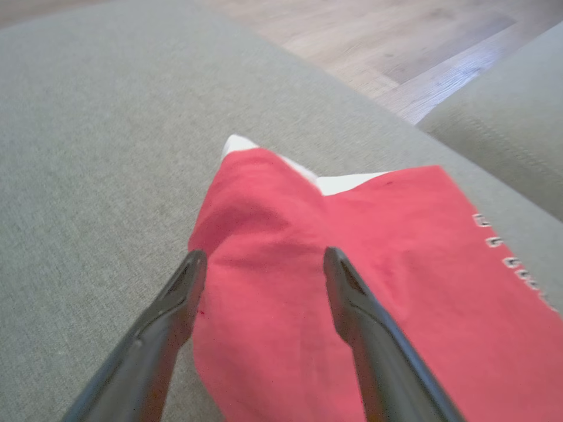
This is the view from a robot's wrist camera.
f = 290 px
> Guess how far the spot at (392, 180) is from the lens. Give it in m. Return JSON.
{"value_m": 0.187}
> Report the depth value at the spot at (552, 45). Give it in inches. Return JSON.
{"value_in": 21.7}
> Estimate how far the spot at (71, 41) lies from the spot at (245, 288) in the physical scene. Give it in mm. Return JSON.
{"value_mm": 356}
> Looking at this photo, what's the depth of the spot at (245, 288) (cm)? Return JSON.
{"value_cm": 11.6}
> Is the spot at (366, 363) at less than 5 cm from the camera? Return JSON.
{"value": false}
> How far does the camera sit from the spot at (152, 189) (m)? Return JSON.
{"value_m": 0.190}
